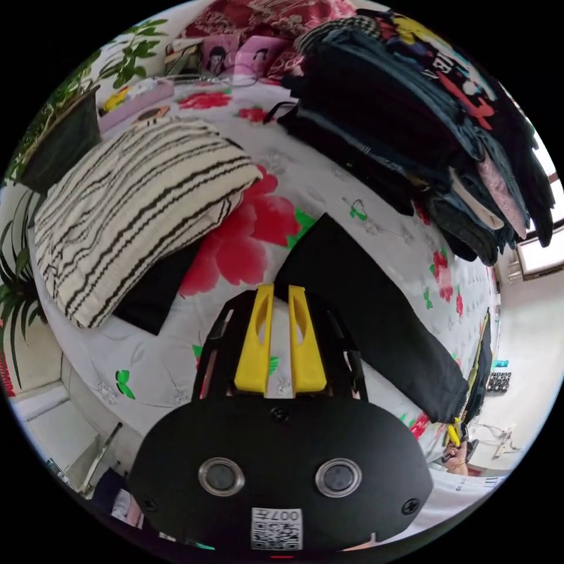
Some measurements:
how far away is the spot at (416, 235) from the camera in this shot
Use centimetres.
25.3 cm
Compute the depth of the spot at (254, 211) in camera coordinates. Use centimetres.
16.4 cm
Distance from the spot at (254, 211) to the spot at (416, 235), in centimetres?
30.3 cm
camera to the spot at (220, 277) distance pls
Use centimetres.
14.6 cm
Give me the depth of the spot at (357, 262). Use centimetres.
18.8 cm
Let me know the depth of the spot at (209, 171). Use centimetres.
9.1 cm
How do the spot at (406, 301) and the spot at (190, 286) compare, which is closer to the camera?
the spot at (190, 286)
